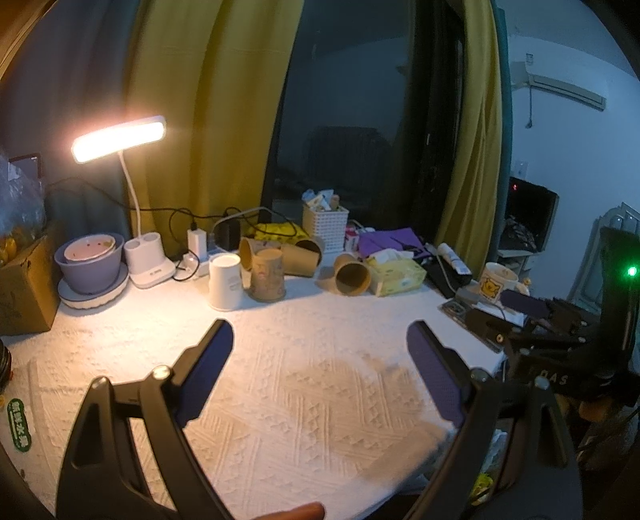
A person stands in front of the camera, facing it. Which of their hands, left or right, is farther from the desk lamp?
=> left
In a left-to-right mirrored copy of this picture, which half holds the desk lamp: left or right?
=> right
